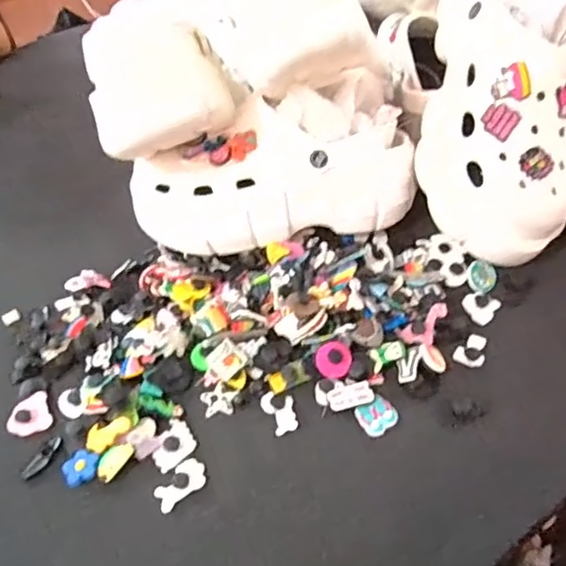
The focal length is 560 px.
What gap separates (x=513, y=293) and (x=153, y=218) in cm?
31.0

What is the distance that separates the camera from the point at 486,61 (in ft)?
1.416

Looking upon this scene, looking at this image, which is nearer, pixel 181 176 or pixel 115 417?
pixel 115 417

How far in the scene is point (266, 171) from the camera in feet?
1.518

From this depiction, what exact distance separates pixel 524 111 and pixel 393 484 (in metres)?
0.296

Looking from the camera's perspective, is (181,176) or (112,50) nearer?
(112,50)

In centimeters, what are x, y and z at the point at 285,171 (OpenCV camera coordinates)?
(0.2, -9.2, 46.3)

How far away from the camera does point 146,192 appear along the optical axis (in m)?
0.487

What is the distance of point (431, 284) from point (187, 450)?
227mm

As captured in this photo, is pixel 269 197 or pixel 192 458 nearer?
pixel 192 458

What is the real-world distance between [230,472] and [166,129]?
25.0cm

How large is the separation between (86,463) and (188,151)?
0.850 feet

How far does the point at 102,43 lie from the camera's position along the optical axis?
0.420m

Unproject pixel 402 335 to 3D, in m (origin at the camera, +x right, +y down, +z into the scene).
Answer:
(0.091, 0.040, 0.422)

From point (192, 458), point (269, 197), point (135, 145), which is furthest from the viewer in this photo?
point (269, 197)

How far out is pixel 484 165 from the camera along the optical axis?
425 mm

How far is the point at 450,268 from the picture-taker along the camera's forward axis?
46.1cm

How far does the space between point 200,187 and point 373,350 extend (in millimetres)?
195

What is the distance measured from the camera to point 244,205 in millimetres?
470

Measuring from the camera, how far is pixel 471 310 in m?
0.440

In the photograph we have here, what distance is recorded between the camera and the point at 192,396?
0.420 m

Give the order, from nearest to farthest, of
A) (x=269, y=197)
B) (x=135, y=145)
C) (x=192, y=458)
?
(x=192, y=458) → (x=135, y=145) → (x=269, y=197)

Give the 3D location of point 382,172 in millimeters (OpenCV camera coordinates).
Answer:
(87, -96, 483)
